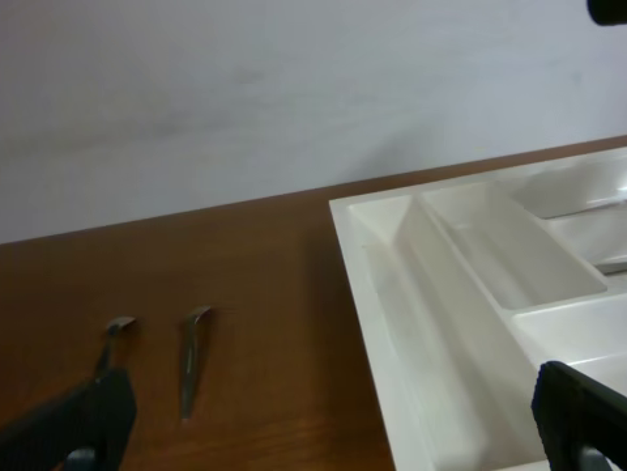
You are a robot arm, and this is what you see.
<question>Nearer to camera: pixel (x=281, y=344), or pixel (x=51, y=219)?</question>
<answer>pixel (x=281, y=344)</answer>
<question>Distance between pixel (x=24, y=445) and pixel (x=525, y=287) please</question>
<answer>36.9 cm</answer>
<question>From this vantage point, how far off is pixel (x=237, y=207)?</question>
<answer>59.9 cm</answer>
